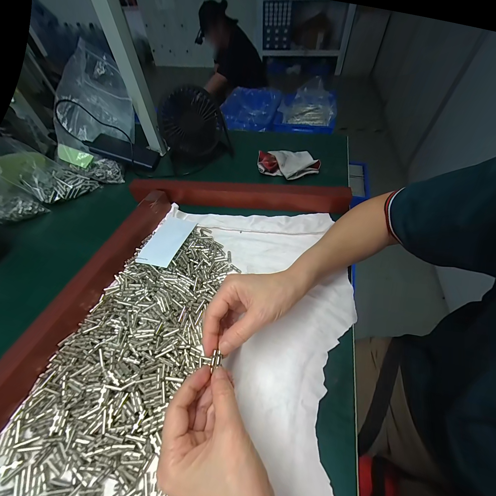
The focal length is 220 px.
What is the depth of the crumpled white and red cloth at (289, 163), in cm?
46.7
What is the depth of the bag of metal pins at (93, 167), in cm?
46.8
